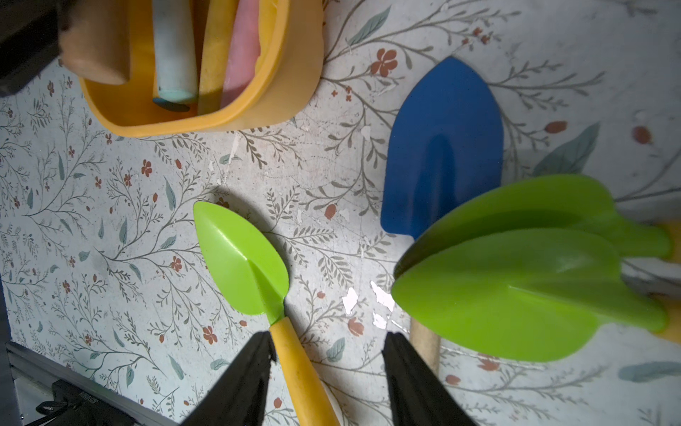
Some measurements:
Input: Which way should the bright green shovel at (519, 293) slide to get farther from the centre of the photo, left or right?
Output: right
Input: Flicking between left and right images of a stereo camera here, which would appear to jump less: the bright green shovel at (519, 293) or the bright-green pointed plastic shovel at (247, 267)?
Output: the bright-green pointed plastic shovel
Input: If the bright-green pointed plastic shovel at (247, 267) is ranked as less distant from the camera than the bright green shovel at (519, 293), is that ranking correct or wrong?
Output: wrong
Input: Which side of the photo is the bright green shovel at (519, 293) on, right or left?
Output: right
